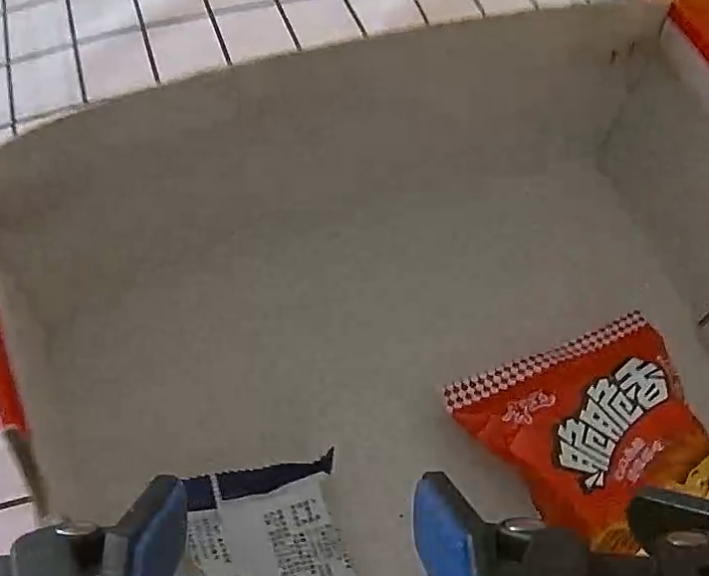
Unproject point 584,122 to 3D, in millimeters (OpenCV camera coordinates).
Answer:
(105, -75, 323)

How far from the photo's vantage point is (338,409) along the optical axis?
284mm

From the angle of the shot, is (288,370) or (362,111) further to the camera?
(288,370)

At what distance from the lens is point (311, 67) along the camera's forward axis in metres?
0.238

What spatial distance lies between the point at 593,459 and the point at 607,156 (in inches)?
6.29

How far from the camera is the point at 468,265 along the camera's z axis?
321 millimetres

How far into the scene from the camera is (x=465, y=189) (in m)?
0.331

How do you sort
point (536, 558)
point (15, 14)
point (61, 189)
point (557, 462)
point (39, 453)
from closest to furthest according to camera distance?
point (536, 558), point (39, 453), point (61, 189), point (557, 462), point (15, 14)

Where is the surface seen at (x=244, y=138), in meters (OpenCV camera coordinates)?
(-0.037, -0.051, 0.251)

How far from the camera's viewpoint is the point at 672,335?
31.7cm

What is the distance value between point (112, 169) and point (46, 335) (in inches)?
3.36

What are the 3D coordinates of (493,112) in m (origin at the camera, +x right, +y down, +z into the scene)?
(0.057, -0.071, 0.295)

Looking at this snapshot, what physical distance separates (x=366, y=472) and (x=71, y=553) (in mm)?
192

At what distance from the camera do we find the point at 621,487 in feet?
0.809

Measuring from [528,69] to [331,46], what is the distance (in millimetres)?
88

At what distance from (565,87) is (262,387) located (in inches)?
6.89

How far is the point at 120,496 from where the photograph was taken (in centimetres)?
25.9

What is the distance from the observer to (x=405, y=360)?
297 millimetres

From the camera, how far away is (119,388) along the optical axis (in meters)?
0.277

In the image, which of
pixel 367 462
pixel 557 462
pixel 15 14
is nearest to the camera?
pixel 557 462

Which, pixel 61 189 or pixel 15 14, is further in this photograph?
pixel 15 14

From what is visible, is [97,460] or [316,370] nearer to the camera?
[97,460]

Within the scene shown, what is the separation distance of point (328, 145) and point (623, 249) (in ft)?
0.504
